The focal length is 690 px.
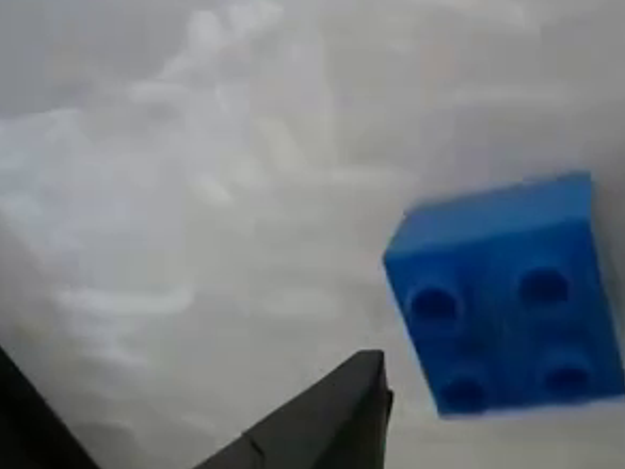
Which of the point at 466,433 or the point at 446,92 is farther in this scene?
the point at 466,433

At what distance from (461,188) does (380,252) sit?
0.068ft

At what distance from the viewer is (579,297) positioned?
0.098 metres

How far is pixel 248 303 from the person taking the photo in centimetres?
14.6

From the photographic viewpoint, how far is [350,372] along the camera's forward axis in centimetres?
9.5

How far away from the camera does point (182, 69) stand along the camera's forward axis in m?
0.127

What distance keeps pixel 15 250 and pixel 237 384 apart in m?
0.056

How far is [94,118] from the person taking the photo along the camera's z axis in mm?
138

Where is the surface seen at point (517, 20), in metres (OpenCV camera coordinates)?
(0.031, -0.033, 0.103)

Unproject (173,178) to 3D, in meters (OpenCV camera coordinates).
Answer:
(-0.026, -0.011, 0.138)

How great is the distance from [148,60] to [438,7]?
0.172 feet

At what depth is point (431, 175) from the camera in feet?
0.390

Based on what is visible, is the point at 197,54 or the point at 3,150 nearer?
the point at 197,54

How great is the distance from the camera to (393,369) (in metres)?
0.141

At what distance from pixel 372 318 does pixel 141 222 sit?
5.0 centimetres

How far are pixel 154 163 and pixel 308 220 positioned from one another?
0.031 metres

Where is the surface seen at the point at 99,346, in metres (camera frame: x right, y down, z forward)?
(-0.048, 0.026, 0.166)

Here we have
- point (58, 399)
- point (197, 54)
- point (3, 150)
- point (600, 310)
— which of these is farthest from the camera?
point (58, 399)

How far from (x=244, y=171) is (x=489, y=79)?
0.048m

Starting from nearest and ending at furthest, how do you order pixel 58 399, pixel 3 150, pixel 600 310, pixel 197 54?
1. pixel 600 310
2. pixel 197 54
3. pixel 3 150
4. pixel 58 399

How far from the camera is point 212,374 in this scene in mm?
158

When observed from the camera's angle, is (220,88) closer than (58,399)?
Yes

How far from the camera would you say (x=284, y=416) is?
81 mm
